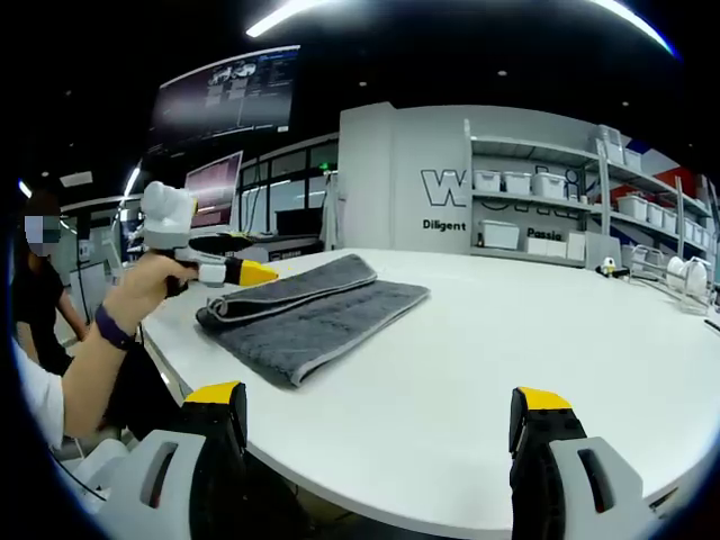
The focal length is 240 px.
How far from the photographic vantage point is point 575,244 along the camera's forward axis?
1791mm

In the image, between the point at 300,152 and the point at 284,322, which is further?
the point at 300,152

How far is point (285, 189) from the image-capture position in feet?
13.214

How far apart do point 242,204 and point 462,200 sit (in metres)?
4.504

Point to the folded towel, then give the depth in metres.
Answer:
(309, 315), 0.313 metres

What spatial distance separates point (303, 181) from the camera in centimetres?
384.4

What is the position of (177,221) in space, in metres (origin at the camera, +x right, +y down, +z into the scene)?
(-0.216, -0.067, 0.186)

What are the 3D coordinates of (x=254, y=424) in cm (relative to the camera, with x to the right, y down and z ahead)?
(-8.8, 10.4, 13.4)

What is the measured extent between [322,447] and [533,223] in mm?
3023

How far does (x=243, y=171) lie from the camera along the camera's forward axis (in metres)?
4.332

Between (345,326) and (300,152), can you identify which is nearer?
(345,326)

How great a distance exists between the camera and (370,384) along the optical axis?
0.197m

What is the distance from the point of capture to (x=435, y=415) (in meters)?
0.154

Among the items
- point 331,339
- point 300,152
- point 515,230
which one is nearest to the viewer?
point 331,339

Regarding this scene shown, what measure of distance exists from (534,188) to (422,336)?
2.436m

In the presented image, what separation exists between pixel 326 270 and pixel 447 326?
262 mm

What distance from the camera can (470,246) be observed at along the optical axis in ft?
7.101

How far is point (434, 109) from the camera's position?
245.5 centimetres
